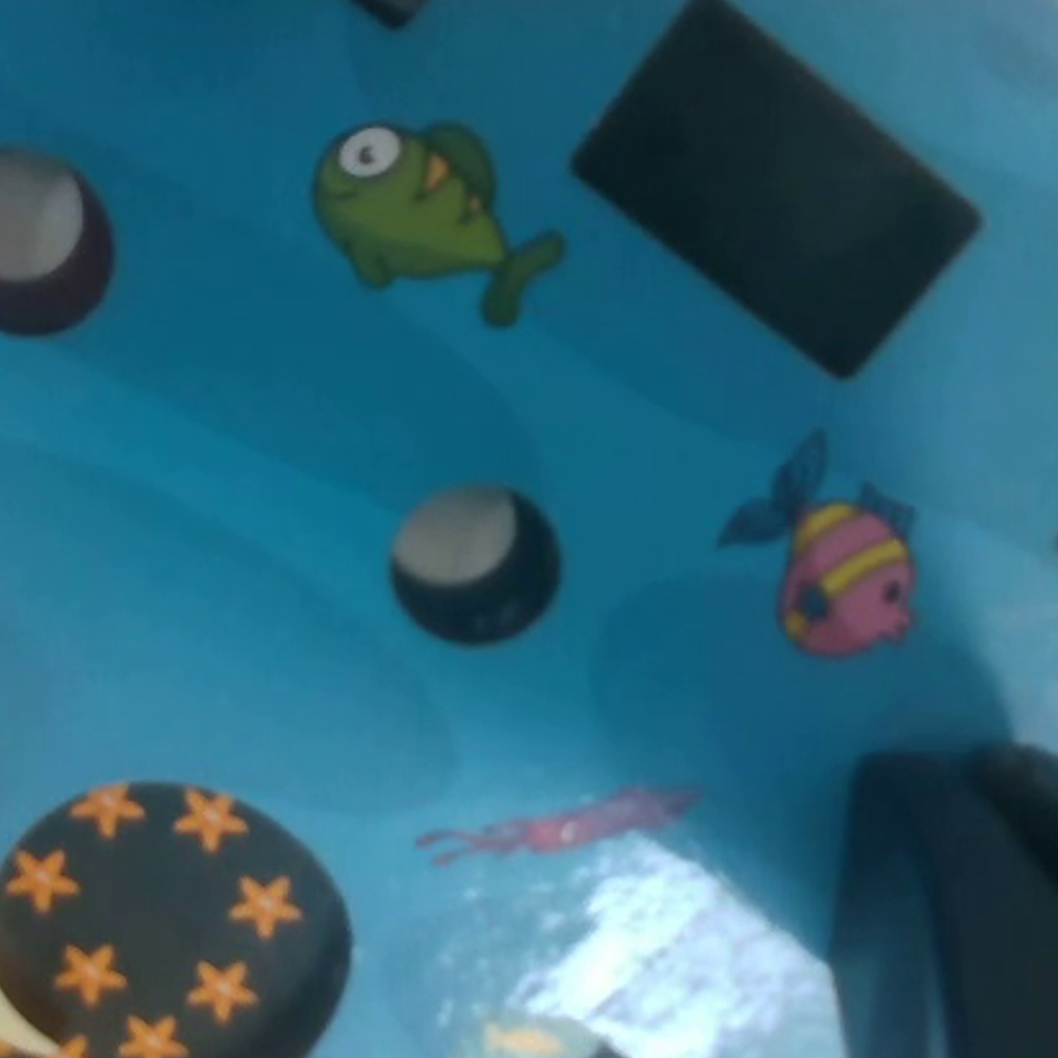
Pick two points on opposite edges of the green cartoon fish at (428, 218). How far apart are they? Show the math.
Real size ≈ 1.8 cm
Opposite edges: (357, 130), (512, 322)
Apparent size = √((512 - 357)² + (322 - 130)²) = 247 px
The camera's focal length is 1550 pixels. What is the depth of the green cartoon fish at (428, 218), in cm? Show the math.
Depth = focal length × real size / apparent size = 1550 × 1.8 / 247 = 11.3 cm
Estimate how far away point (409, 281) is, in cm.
11.7
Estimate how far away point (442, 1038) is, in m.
0.139
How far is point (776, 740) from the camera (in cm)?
12.9
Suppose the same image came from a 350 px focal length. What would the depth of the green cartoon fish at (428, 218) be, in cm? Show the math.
Depth = focal length × real size / apparent size = 350 × 1.8 / 247 = 2.6 cm
